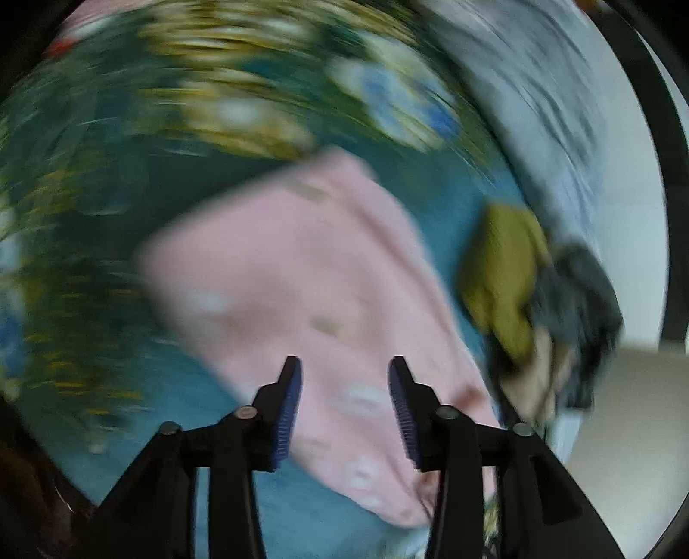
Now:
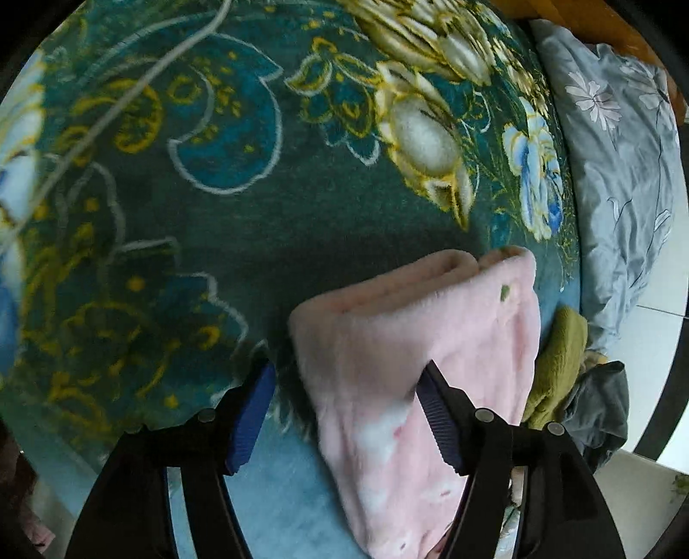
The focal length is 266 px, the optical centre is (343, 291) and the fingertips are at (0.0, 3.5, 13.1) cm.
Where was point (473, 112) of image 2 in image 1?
[300, 71]
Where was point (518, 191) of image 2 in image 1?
[375, 115]
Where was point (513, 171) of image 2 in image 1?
[361, 100]
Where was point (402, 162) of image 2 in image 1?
[218, 138]
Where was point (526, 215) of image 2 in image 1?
[395, 133]
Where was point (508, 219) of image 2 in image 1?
[365, 142]
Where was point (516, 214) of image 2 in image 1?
[378, 135]
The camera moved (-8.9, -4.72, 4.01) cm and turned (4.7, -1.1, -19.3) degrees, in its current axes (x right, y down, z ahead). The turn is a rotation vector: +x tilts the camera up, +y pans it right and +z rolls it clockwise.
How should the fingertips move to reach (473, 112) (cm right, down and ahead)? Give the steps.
Match in image 1: (300, 71)
Lens distortion: too large to triangulate
Estimated depth: about 18.7 cm
Right of the camera: about 12.4 cm
Down from the camera: about -17.2 cm
From the fingertips = (right, down, depth) - fingertips = (12.4, -17.2, 18.7) - (0.0, 3.5, 13.1) = (12.4, -20.7, 5.6) cm
Between the fingers? no
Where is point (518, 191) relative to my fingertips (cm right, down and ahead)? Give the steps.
Match in image 1: (375, 115)
Lens distortion: too large to triangulate
Estimated depth: about 22.9 cm
Right of the camera: about 19.2 cm
Down from the camera: about -11.0 cm
From the fingertips = (right, down, depth) - fingertips = (19.2, -11.0, 22.9) - (0.0, 3.5, 13.1) = (19.2, -14.5, 9.8) cm
Between the fingers? no
